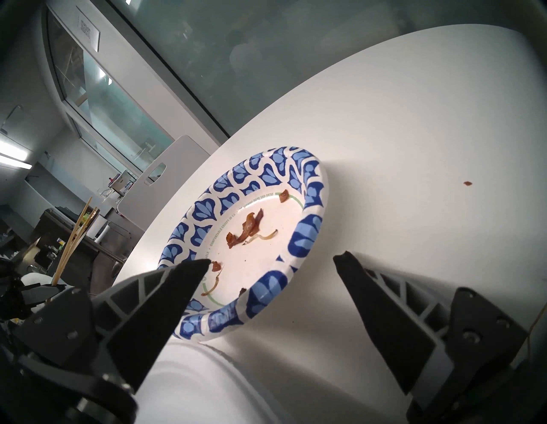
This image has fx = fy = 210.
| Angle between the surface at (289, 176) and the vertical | 23° |
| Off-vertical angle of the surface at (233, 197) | 24° |
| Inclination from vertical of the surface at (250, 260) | 90° |
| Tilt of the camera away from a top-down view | 55° |
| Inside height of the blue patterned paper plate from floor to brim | 42 millimetres |
